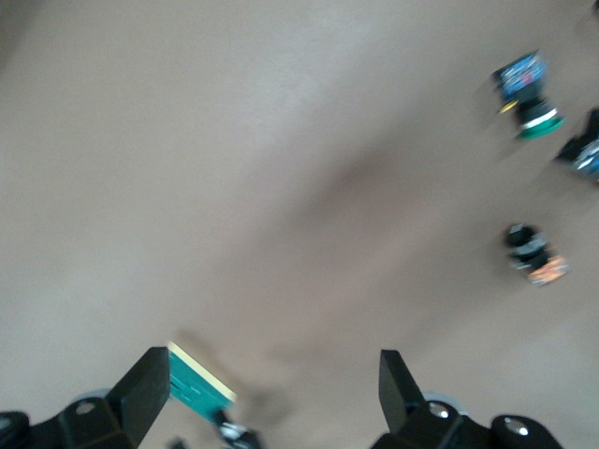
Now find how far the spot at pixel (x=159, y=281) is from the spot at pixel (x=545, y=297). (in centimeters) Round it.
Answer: 50 cm
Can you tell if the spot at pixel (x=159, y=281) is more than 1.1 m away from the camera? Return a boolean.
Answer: false
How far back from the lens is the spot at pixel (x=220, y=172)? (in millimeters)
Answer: 425 mm
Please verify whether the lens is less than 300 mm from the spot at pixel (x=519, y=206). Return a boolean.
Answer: false
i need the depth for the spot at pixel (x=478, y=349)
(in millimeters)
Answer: 483 mm
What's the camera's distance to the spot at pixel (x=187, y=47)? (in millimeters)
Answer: 383 mm
